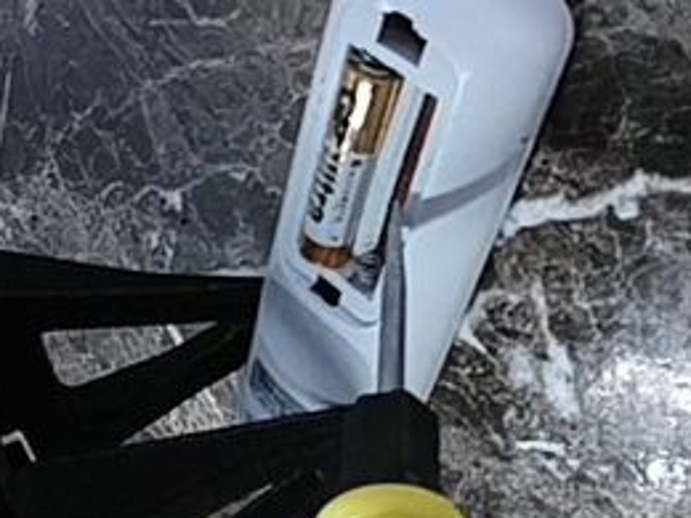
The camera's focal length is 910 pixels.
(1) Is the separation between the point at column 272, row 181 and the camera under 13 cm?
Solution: No.
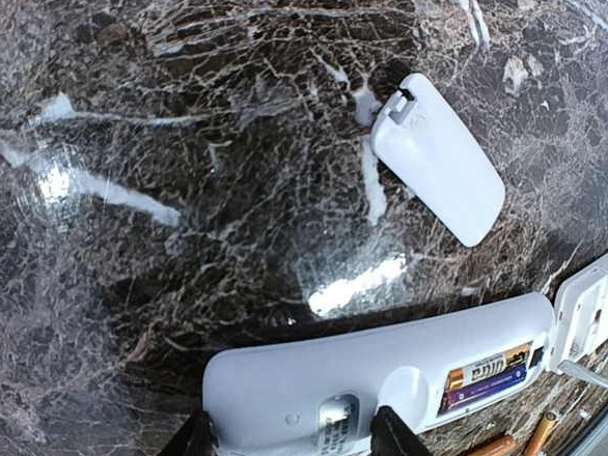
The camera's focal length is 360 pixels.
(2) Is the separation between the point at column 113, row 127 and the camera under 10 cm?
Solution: Yes.
